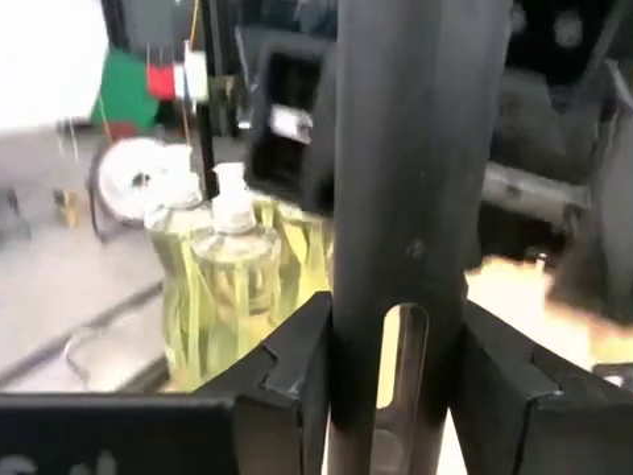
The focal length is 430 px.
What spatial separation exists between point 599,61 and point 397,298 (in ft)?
0.415

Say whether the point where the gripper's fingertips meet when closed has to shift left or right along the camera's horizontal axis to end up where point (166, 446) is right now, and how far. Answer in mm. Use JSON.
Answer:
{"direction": "left", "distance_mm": 28}

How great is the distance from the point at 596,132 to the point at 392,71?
0.116m

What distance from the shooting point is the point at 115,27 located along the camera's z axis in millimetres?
3856

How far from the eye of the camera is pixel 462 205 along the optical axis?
0.073 meters

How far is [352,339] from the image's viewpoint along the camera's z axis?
0.272 ft

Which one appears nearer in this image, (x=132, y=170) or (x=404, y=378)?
(x=404, y=378)

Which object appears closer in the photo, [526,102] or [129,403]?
[129,403]

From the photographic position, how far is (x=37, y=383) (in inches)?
63.22

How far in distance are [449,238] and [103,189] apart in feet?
9.605

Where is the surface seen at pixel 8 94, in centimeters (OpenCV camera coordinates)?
(-239.8, -111.6, 343.5)

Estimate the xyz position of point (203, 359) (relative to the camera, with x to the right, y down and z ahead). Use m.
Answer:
(-0.090, 0.099, 0.348)

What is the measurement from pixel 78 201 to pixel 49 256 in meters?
0.802

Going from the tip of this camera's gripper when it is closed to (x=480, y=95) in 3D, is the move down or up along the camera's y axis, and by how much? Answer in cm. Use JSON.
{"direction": "up", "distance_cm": 4.3}

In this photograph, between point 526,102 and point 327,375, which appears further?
point 526,102

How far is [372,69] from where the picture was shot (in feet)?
0.220

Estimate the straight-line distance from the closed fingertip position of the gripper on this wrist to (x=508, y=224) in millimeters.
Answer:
75

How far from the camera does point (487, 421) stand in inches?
2.58

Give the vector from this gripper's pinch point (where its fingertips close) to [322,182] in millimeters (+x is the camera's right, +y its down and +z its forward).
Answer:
(-13, -42, 64)

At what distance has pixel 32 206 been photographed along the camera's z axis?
9.853 feet

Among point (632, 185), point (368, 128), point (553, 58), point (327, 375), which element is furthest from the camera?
point (553, 58)

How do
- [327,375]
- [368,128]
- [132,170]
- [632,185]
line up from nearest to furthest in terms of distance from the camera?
[368,128]
[327,375]
[632,185]
[132,170]

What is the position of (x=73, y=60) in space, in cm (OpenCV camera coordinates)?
(-203.8, -149.0, 367.6)

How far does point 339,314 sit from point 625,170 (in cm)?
9.6

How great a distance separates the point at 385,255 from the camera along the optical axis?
75 mm

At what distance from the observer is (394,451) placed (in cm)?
9.0

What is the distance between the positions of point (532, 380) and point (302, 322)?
4.4 cm
